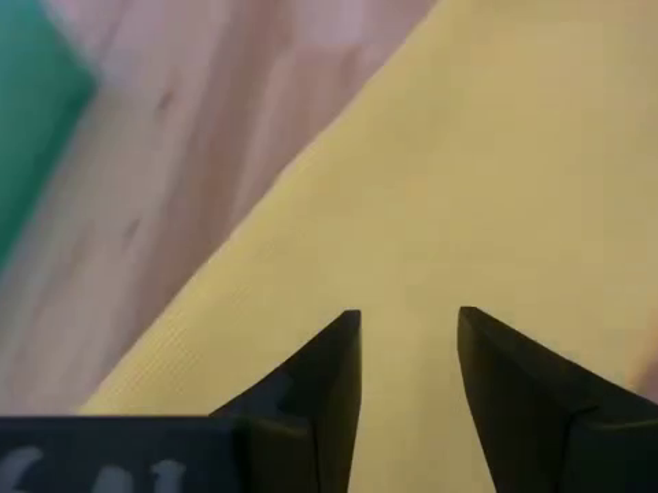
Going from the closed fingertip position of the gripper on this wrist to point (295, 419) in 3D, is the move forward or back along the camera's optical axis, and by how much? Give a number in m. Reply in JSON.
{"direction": "back", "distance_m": 0.051}

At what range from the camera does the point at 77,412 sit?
17.9 cm

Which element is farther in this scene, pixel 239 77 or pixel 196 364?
pixel 239 77

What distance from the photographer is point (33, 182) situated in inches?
9.02

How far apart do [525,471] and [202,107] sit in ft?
0.72

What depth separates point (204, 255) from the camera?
7.69 inches

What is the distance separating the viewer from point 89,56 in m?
0.28

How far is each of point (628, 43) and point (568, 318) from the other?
4.93 inches

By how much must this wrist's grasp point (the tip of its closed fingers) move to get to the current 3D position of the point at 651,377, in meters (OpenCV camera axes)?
(0.082, 0.021, 0.021)

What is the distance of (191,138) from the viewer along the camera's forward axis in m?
0.23

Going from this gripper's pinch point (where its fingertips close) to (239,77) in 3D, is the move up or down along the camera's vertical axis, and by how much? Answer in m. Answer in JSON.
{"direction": "up", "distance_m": 0.109}

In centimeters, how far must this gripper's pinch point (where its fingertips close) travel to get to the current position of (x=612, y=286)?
8.6

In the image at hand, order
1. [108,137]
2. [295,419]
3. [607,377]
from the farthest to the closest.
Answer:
[108,137], [607,377], [295,419]

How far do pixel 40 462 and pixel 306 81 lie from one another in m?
0.21

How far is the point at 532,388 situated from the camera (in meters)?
0.06

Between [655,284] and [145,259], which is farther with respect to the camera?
[145,259]

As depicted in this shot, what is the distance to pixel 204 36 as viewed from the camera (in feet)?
0.85

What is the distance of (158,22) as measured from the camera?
0.28 meters

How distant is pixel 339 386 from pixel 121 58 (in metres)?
0.27

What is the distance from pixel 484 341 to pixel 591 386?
0.02 m

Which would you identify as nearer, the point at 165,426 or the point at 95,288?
the point at 165,426

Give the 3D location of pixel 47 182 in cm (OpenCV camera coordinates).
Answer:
(-14.1, -3.2, 23.5)

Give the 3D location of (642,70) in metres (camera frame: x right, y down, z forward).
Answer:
(0.129, -0.073, 0.172)

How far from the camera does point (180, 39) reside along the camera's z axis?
0.866 feet

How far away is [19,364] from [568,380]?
21.6cm

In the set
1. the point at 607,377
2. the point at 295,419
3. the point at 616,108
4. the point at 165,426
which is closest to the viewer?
the point at 165,426

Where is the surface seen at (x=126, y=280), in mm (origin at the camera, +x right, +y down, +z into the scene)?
(-88, 15, 201)
